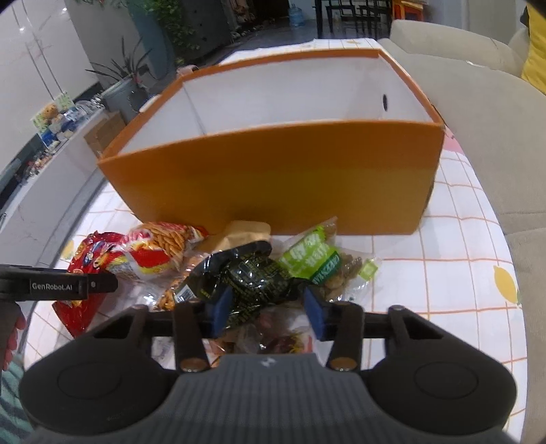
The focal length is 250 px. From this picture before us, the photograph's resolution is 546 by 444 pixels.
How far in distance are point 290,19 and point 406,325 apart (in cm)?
519.4

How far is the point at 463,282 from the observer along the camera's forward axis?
6.85 inches

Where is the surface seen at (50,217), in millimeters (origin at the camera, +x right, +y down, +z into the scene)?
(-1311, -86, 1107)

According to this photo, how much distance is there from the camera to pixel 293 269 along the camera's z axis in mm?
164

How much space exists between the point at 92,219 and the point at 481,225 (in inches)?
20.97

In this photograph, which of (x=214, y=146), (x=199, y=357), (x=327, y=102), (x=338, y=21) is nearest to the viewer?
(x=199, y=357)

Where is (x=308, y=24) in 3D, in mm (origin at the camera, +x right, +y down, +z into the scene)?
(671, -3616, 3336)

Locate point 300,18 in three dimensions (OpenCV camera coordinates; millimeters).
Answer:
(549, -3863, 3414)

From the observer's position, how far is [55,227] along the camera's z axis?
3.756ft

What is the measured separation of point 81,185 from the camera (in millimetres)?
1330

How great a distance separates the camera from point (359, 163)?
6.44 inches

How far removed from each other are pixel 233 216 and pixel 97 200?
0.314 m

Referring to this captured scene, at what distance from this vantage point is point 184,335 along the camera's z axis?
7.1 centimetres

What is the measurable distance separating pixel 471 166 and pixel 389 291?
24.1 cm

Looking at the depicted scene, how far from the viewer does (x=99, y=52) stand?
1399 millimetres

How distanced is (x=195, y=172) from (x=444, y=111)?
447 millimetres

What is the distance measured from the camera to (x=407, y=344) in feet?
0.198

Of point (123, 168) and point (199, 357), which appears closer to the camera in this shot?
point (199, 357)

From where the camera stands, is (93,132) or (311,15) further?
(311,15)

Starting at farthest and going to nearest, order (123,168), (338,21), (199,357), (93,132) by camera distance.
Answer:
(338,21), (93,132), (123,168), (199,357)

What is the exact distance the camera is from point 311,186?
7.43 inches
